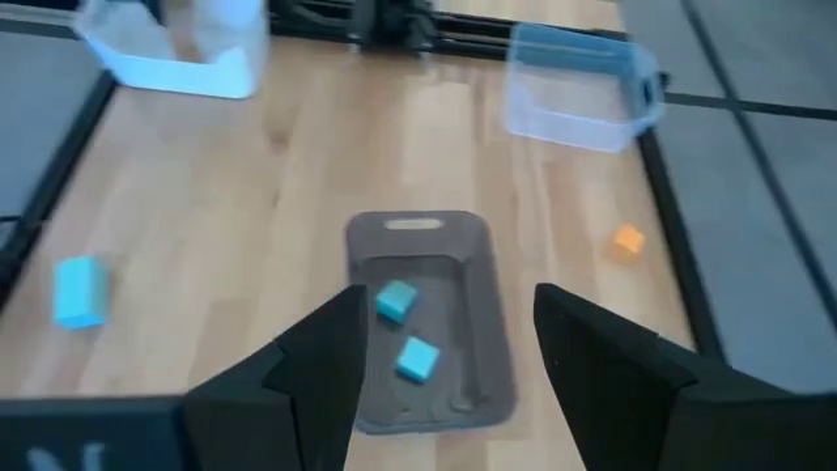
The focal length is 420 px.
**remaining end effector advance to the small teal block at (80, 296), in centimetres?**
about 25.5 cm

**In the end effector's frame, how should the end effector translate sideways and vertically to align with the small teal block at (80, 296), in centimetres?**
33.2 cm left, 14.0 cm down

